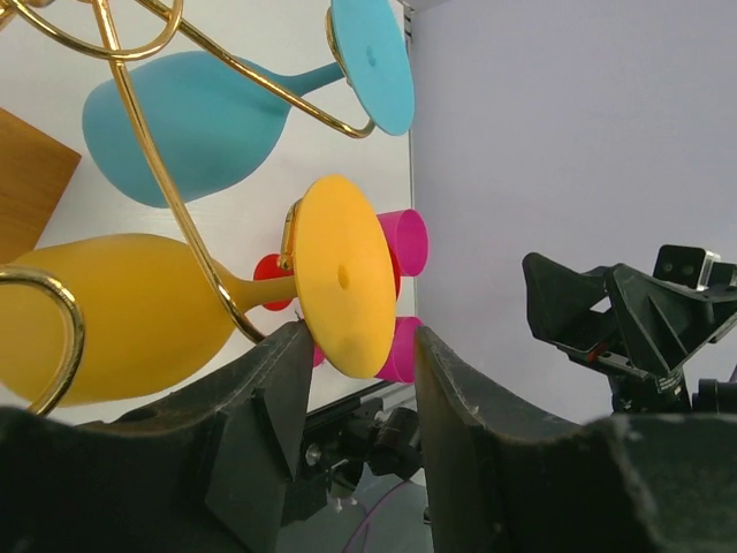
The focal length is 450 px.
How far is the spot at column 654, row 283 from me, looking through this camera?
around 29.6 centimetres
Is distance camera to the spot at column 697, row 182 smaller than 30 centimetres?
no
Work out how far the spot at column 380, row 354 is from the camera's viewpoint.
around 17.2 centimetres
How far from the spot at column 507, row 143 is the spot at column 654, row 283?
around 60.4 centimetres
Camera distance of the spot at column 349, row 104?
around 72.0 centimetres
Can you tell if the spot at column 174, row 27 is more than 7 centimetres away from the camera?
yes
